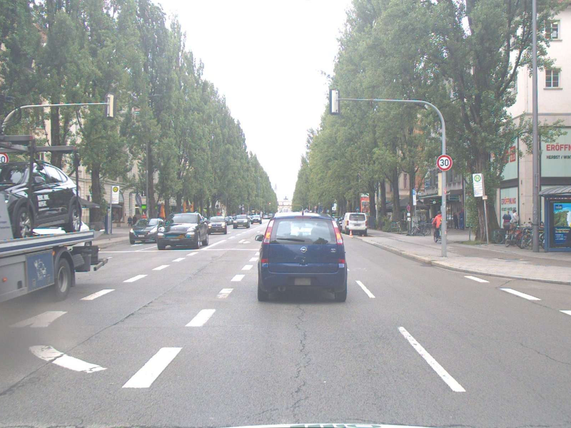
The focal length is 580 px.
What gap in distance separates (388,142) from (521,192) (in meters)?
11.6

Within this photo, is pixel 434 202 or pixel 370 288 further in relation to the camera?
pixel 434 202

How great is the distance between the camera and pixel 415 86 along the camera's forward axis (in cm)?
3166

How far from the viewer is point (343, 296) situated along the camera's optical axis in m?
10.3

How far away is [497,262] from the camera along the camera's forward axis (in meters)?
19.2

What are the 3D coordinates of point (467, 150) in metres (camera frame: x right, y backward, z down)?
(10.22, -32.06, -3.42)

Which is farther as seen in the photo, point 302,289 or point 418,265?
point 418,265

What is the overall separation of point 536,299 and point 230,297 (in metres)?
5.94

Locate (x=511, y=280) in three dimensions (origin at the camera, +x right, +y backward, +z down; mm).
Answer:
(5727, -14427, 1606)

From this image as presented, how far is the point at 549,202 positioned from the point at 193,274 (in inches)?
631

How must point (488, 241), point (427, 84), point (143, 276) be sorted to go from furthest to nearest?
1. point (427, 84)
2. point (488, 241)
3. point (143, 276)

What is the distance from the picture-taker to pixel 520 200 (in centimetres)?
4272

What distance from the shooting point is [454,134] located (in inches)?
1225

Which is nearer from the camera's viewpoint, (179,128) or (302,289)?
(302,289)

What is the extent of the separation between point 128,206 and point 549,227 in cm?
6559

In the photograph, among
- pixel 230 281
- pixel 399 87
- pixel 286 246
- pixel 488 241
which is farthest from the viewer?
pixel 399 87

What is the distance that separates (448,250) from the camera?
25466 millimetres

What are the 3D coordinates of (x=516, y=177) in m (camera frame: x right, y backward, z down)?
(17.70, -43.52, -2.70)

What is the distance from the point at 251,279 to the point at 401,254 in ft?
37.1

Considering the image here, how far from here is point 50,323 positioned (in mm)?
8723

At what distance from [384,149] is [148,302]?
39.7 metres

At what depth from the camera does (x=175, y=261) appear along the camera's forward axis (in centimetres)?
2020

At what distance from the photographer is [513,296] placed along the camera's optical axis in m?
11.5
